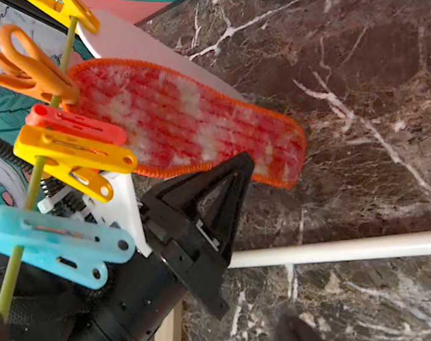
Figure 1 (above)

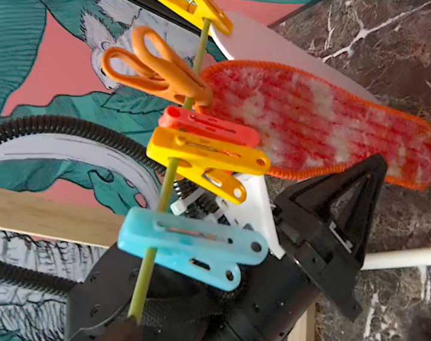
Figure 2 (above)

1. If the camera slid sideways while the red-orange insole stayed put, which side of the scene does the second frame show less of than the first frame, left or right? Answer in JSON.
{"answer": "right"}
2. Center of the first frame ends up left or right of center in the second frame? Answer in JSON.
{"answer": "right"}
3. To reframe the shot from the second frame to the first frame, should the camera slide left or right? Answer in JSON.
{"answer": "right"}
